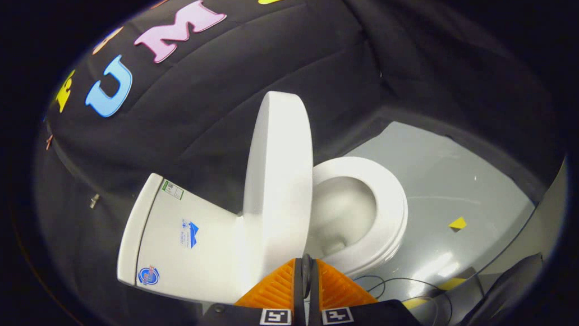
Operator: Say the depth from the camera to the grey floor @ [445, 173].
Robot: 62.6 cm
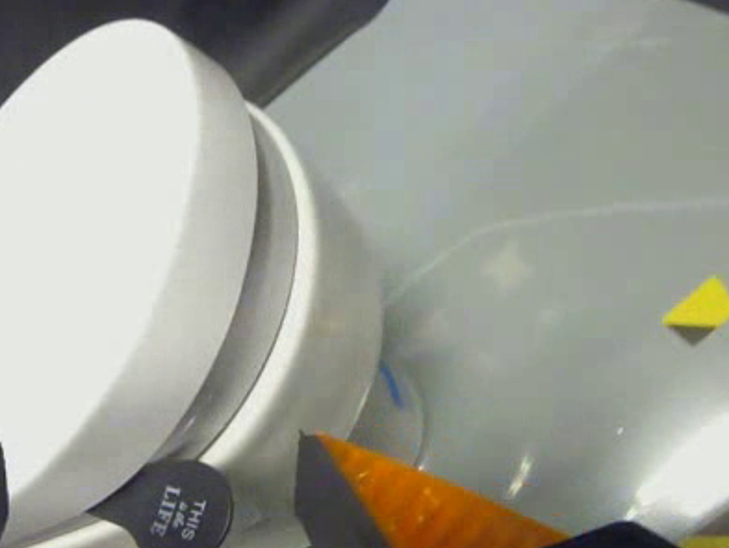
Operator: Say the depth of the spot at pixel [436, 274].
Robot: 69.4 cm
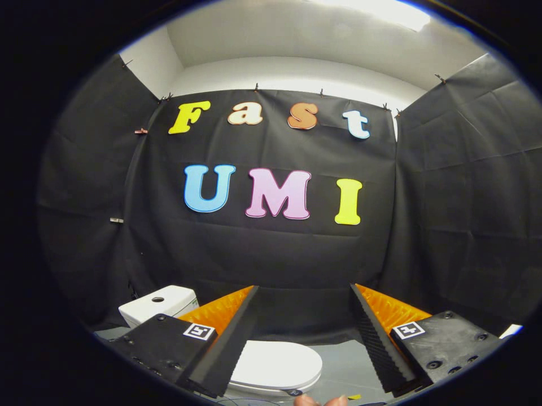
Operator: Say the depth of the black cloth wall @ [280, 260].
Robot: 97.7 cm
